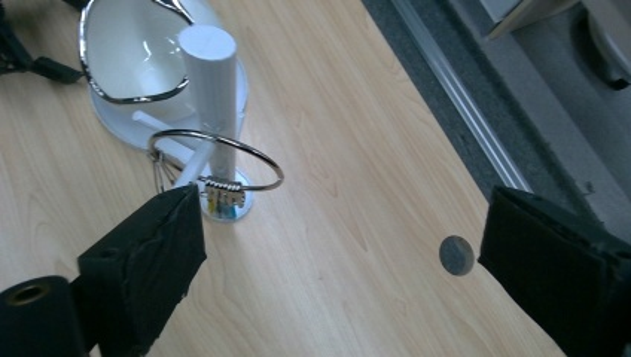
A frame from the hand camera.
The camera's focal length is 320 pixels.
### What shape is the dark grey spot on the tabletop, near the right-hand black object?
The dark grey spot is round.

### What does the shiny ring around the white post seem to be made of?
It seems to be made of metal.

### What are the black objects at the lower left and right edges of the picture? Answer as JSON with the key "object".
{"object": "gripper fingers"}

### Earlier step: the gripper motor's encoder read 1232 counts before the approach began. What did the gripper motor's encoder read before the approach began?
The encoder read 1232 counts.

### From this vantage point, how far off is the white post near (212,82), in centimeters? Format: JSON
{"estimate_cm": 12.6}

